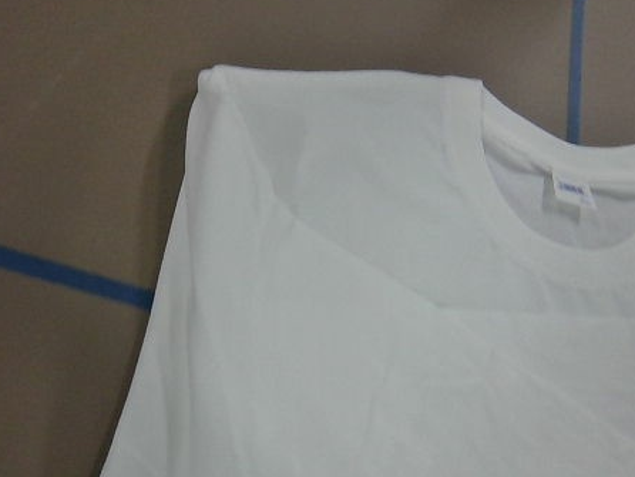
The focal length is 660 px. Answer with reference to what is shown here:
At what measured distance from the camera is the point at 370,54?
1.424 feet

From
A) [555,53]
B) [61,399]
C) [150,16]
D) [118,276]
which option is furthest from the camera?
[555,53]

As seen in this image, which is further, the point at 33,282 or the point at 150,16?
the point at 150,16

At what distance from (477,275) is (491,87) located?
0.138 meters

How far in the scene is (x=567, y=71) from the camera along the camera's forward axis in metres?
0.487

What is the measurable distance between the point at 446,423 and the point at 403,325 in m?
0.057

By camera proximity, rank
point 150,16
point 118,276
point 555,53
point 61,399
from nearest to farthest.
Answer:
point 61,399 < point 118,276 < point 150,16 < point 555,53

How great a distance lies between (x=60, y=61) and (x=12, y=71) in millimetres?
26

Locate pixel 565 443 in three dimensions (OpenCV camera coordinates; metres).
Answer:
(0.140, 0.116, 0.380)

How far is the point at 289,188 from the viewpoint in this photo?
1.236ft

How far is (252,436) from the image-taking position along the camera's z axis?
0.315 metres

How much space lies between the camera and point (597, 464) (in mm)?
383

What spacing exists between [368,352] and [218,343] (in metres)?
0.083

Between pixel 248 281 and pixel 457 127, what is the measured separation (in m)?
0.181

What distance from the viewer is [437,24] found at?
1.514 feet

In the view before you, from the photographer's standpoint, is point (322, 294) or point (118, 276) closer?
point (118, 276)

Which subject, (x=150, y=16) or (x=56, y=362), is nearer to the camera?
(x=56, y=362)

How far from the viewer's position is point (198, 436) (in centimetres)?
30.8

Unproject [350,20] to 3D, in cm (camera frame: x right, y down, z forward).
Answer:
(2.2, -14.2, 43.8)

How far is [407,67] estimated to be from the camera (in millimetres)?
440

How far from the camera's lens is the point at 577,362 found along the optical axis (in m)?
0.403

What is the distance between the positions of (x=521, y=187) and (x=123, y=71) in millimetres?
257

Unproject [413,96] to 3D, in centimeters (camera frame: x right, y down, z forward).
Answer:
(6.1, -9.1, 43.1)
